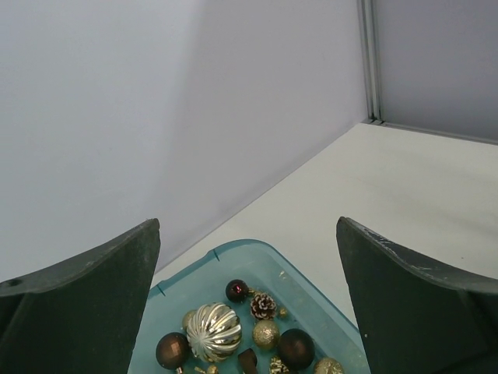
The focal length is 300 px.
[request] Relative to the gripper's fingertips, which is closer, the dark red ball near (237,290) or the gold ball near (265,331)?
[reply] gold ball
[request] Can you tell me which way the gripper should slide sideways to avoid the pinecone near (263,305)?
[reply] left
[request] If the gripper travels 1 inch the way it's pointing, do its fingertips stop short of the point level with the pinecone near (263,305)?
[reply] Yes.
